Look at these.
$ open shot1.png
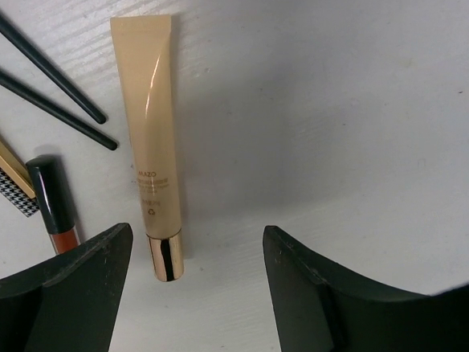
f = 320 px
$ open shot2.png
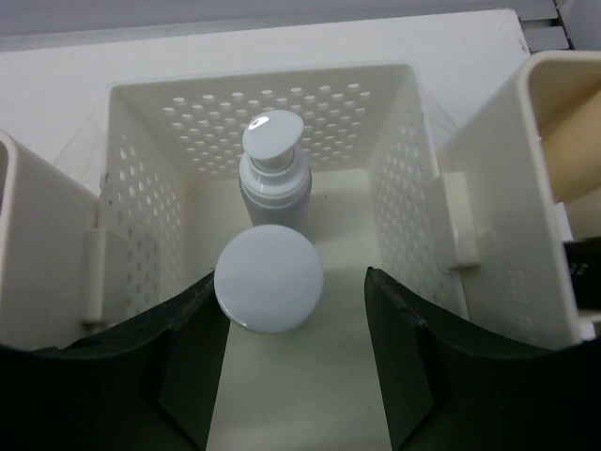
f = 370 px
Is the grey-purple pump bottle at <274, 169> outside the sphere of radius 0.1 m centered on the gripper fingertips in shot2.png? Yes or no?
No.
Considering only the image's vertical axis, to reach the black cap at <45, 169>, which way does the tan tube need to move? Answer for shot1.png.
Down.
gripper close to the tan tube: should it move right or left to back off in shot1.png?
Right.
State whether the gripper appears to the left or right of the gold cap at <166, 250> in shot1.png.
Right.
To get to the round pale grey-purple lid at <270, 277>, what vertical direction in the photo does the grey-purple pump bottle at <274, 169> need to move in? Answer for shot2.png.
Down.
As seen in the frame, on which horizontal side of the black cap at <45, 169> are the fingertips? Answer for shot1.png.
Right.
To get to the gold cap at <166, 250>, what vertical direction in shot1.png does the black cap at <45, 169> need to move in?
Down.
